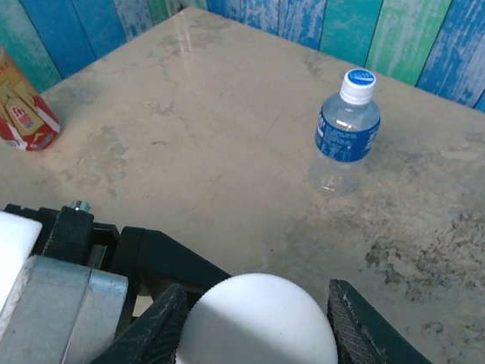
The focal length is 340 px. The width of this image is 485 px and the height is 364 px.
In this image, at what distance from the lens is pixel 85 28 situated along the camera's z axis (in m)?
0.667

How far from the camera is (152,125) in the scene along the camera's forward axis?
0.529m

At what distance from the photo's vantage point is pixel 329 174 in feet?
1.298

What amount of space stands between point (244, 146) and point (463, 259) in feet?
1.001

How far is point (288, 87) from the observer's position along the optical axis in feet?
1.856

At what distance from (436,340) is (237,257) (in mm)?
215

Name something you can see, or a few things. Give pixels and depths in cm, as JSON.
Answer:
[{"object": "blue-label bottle", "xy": [347, 133], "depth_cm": 33.6}, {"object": "white bottle cap", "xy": [256, 339], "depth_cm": 8.1}, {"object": "red label", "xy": [17, 114], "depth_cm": 45.6}]

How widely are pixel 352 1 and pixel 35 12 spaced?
53.3 centimetres

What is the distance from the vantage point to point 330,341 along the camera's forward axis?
8.0cm

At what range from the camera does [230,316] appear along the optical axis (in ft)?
0.275

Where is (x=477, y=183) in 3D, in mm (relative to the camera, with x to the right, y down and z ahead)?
(304, 1, 426)

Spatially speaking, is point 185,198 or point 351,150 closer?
point 351,150

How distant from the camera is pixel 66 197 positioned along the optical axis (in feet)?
1.490

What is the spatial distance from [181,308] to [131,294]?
0.061 metres

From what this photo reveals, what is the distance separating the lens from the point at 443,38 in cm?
49.4

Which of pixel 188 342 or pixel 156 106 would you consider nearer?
pixel 188 342

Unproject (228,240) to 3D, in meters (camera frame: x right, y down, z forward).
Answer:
(-0.016, 0.069, 0.400)

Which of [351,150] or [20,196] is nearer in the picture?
[351,150]
